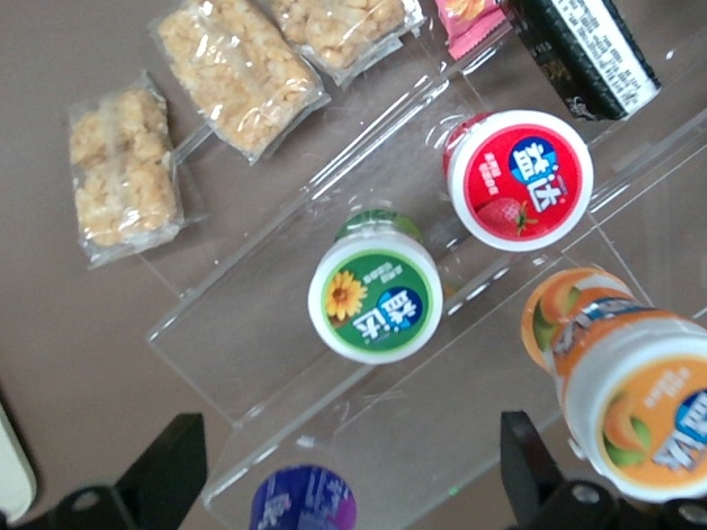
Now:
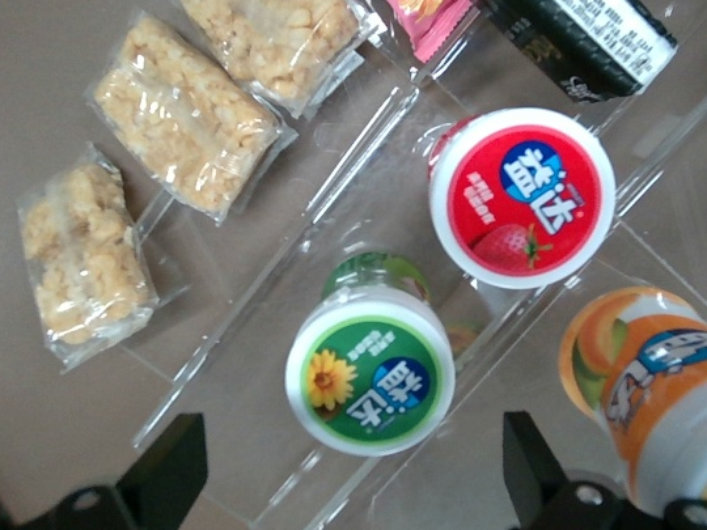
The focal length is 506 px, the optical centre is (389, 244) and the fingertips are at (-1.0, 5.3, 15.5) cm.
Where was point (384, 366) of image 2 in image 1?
[389, 292]
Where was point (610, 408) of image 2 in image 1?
[557, 345]
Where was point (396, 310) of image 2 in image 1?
[406, 250]
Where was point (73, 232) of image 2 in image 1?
[119, 147]
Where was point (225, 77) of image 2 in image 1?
[280, 37]
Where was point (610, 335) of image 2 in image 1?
[566, 297]
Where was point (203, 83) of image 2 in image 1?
[262, 38]
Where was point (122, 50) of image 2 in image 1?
out of view
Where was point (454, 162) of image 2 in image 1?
[477, 142]
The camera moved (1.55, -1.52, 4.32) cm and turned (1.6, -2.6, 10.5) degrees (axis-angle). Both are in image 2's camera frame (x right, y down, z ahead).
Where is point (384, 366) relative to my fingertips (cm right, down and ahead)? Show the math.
Match in image 1: (389, 292)
Lens distortion: small
With the camera's turn undone = (389, 292) rotated by (-1.6, 2.6, -10.5) degrees = (422, 303)
Disparity in y = 303 − 366 = -63 px
Pixels from centre = 303 − 244 = 59 px
Depth = (focal length × move down − pixels from centre × move ahead) ÷ disparity = (506 × (-1.52) − 59 × 4.32) ÷ (-63) = (-769.12 − 254.88) ÷ (-63) = -1024 ÷ (-63) = 16.3 cm
Right of the camera = (x − centre x) × depth ÷ focal length = (384 − 389) × 16.3 ÷ 506 = -0.2 cm
Down from the camera = (y − centre y) × depth ÷ focal length = (366 − 244) × 16.3 ÷ 506 = 3.9 cm
Offset = (right, down, depth) − fingertips = (-0.2, 3.9, 16.3) − (-1.0, 5.3, 15.5) = (0.8, -1.4, 0.8) cm
If I closed now, would that point be between the fingertips? maybe
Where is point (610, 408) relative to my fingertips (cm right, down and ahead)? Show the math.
Match in image 1: (557, 345)
Lens distortion: small
With the camera's turn undone = (557, 345) rotated by (-1.6, 2.6, -10.5) degrees = (601, 326)
Disparity in y = 326 − 408 = -82 px
Pixels from centre = 326 − 244 = 82 px
Depth = (focal length × move down − pixels from centre × move ahead) ÷ disparity = (506 × (-1.52) − 82 × 4.32) ÷ (-82) = (-769.12 − 354.24) ÷ (-82) = -1123.36 ÷ (-82) = 13.7 cm
Right of the camera = (x − centre x) × depth ÷ focal length = (610 − 389) × 13.7 ÷ 506 = 6.0 cm
Down from the camera = (y − centre y) × depth ÷ focal length = (408 − 244) × 13.7 ÷ 506 = 4.4 cm
Offset = (right, down, depth) − fingertips = (6.0, 4.4, 13.7) − (-1.0, 5.3, 15.5) = (7.0, -0.9, -1.8) cm
If I closed now, would that point be between the fingertips? no
